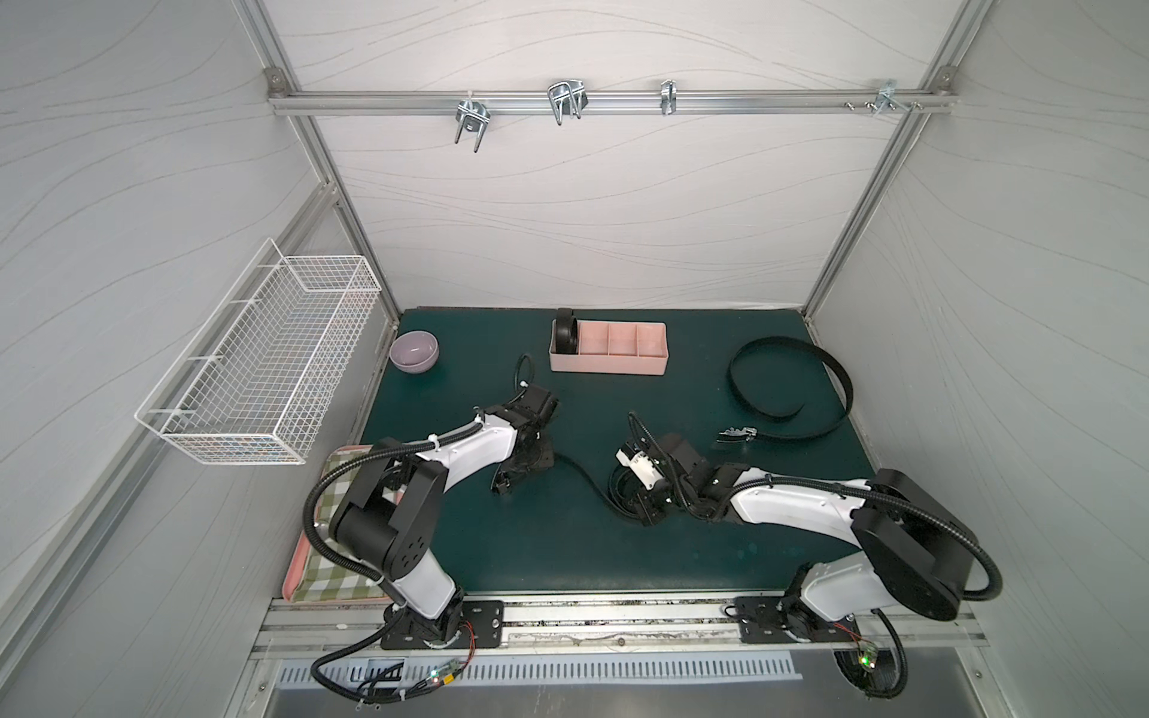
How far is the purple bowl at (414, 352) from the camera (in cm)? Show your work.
Actual size ≈ 12.3 cm
Opposite edges: (390, 352), (438, 352)
Size in pixels = 438 − 390 = 48 px
Focal length ≈ 440 px
Distance = focal length × actual size / size in pixels = 440 × 12.3 / 48 = 112.8 cm
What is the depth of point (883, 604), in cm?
52.6
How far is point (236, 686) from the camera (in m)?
0.697
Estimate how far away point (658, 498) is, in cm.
75.7
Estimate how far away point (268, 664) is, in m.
0.715
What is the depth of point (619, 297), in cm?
123.4
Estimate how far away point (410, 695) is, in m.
0.681
